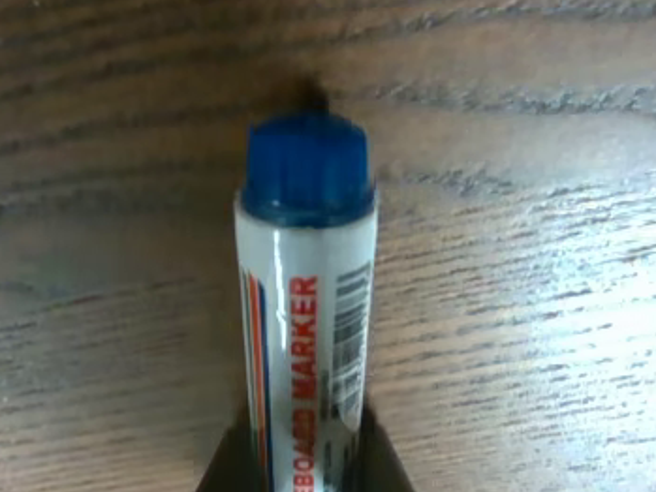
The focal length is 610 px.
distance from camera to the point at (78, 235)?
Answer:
3.1 inches
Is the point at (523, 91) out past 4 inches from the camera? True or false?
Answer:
false
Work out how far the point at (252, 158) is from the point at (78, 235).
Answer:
1.1 inches
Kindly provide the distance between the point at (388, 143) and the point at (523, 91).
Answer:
0.7 inches
